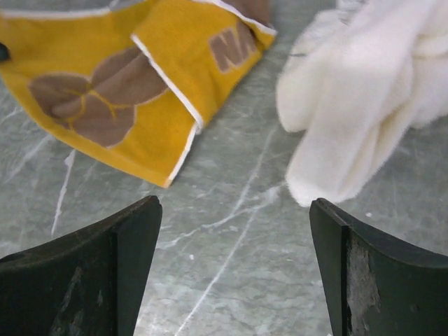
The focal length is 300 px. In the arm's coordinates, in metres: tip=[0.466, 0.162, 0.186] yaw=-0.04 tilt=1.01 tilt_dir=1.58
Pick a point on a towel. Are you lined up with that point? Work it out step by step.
Towel: pixel (122, 77)
Spot straight below the gripper: (256, 206)
Gap right in the picture ~ -0.135 m
Gap up in the picture ~ 0.134 m
Picture right, in the arm's axes = (cos(yaw), sin(yaw)) = (cos(-0.04), sin(-0.04)) = (0.999, -0.040)
Picture up, in the arm's axes = (-sin(yaw), cos(yaw)) = (0.040, 0.999)
Move = gap right * picture right + gap up * picture up = -0.135 * (0.999, -0.040) + 0.134 * (0.040, 0.999) = (-0.130, 0.139) m
Target = tip + move = (0.466, 0.162) + (-0.130, 0.139) = (0.336, 0.301) m
Distance to move = sqrt((-0.130)**2 + 0.139**2) = 0.190 m
Lined up (within 0.02 m)? 0.190 >= 0.02, so no
